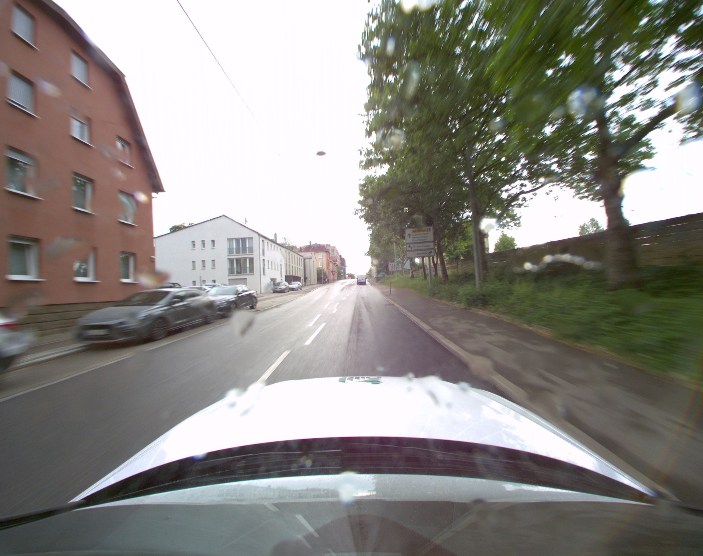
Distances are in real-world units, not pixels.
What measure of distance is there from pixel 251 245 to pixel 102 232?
24677 mm

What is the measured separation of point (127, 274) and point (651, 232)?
22.4 metres

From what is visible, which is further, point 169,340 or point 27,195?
point 27,195

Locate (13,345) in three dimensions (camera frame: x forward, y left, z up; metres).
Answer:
(4.14, 5.39, -1.07)

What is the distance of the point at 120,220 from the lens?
13.1 metres

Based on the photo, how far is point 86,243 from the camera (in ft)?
36.8

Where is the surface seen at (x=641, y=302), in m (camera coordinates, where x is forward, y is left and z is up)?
(5.12, -5.54, -0.50)

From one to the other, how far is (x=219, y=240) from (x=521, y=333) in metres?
38.1

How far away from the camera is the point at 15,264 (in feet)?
30.1

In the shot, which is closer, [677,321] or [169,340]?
[677,321]

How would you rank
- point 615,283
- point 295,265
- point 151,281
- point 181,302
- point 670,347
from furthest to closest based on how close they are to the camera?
1. point 295,265
2. point 151,281
3. point 181,302
4. point 615,283
5. point 670,347

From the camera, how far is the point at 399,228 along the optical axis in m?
22.6

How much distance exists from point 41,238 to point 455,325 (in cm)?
1478

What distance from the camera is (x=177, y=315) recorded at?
27.0ft

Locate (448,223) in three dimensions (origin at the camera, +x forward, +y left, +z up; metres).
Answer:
(23.21, -8.12, 4.65)

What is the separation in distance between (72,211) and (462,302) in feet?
55.1

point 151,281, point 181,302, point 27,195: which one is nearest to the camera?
point 181,302

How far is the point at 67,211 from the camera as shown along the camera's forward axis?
1055 centimetres

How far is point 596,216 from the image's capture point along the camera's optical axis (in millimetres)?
66619

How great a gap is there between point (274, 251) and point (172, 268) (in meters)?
14.1

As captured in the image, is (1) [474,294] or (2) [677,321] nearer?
(2) [677,321]

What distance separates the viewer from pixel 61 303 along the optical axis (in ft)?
33.4

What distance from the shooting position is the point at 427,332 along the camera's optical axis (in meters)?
7.28
